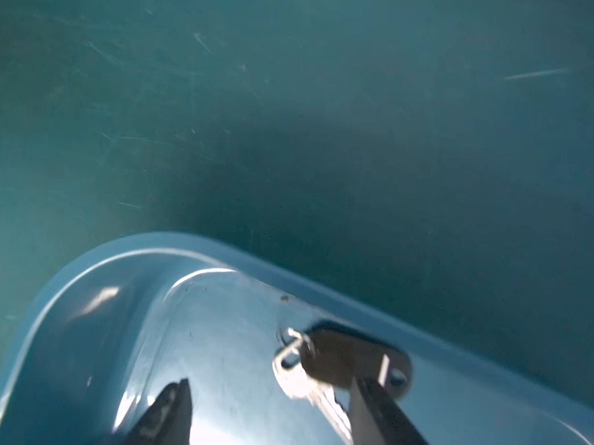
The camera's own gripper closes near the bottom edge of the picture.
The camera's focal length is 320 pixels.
How far does the dark-tagged key at (347,355) sit to either side of the jaws? Report lengths in cm. right 3.3 cm
how far is the dark-tagged key at (347,355) in front of gripper along the direction its pointing
Report lengths in cm. 4.5 cm
